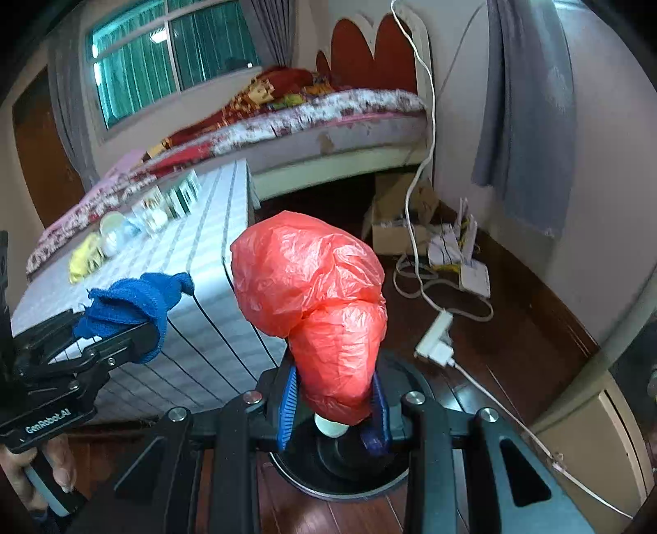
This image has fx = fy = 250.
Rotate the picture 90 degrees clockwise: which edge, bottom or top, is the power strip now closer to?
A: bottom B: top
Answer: A
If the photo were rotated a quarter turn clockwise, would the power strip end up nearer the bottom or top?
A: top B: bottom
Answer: B
